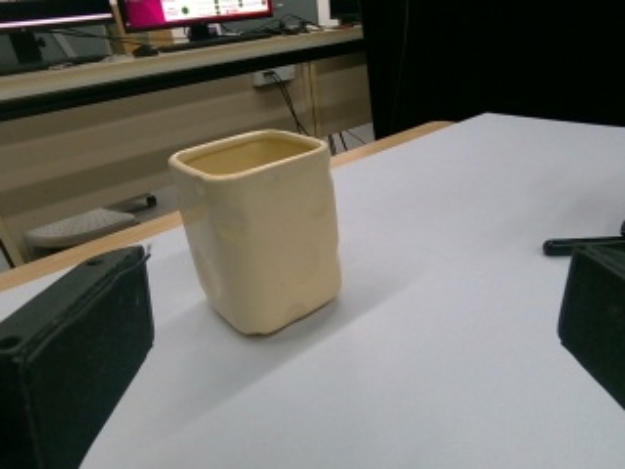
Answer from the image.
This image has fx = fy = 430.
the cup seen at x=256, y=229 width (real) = 97 mm
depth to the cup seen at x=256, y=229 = 233 mm
